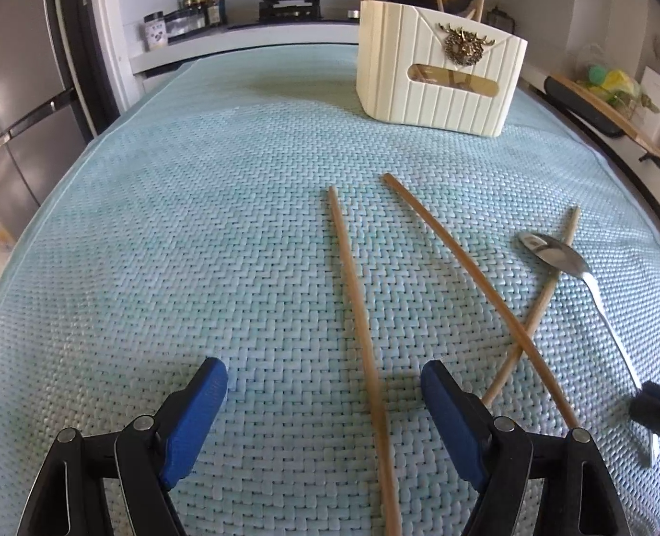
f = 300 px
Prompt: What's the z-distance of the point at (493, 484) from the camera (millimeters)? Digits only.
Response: 46

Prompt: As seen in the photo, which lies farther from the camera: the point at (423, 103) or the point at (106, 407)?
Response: point at (423, 103)

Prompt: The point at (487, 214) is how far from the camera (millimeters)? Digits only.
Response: 190

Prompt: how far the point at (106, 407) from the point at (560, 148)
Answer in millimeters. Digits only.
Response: 529

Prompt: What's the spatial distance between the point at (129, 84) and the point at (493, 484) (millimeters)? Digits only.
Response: 898

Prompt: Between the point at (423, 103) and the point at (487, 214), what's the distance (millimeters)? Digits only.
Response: 136

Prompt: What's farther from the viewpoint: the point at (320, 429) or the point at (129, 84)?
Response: point at (129, 84)

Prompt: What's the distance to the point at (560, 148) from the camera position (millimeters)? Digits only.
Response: 297

